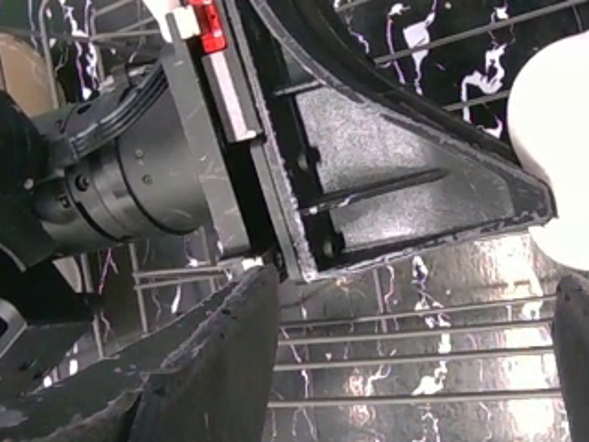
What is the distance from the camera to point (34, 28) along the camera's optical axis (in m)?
0.529

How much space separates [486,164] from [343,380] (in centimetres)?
21.2

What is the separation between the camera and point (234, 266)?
0.764ft

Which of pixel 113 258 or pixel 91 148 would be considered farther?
pixel 113 258

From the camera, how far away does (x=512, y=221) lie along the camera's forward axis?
0.731ft

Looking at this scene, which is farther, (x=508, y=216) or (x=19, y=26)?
(x=19, y=26)

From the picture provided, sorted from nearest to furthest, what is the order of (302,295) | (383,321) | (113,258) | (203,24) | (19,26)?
(203,24), (383,321), (302,295), (113,258), (19,26)

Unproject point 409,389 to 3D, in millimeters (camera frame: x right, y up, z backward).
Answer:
(60, -88, -376)

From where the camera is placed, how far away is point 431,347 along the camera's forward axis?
0.365 m

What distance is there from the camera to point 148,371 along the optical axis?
0.322 ft

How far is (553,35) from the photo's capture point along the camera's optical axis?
30.7 centimetres

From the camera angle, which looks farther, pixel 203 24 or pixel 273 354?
pixel 203 24

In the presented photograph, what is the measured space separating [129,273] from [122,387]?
1.355 ft

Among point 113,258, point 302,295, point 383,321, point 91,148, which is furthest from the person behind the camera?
point 113,258

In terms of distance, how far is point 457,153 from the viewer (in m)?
0.222

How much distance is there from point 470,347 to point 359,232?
0.142 metres

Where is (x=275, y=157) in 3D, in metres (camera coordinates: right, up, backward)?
(-0.005, 0.020, -0.227)

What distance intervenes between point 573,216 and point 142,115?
0.479 ft

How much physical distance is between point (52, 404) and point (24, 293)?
0.696 ft

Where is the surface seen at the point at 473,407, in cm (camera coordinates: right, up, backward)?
(9.0, -9.3, -35.4)

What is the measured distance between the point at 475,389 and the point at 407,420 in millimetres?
45

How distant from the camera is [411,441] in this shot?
37.9cm

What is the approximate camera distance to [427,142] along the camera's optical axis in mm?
223
